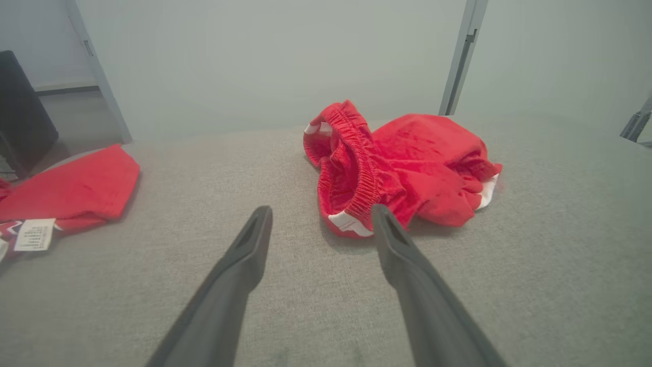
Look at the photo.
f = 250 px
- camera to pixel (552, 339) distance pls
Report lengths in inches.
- The camera is 6.8 in from pixel (552, 339).
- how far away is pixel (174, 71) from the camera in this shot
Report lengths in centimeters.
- About 60.9 cm.
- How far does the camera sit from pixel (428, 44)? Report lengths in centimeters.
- Depth: 69.5 cm.
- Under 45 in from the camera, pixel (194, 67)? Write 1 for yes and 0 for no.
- 1
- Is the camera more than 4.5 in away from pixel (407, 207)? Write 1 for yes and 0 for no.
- 1
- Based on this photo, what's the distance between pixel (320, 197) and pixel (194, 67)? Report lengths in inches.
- Somewhere around 22.3 in.
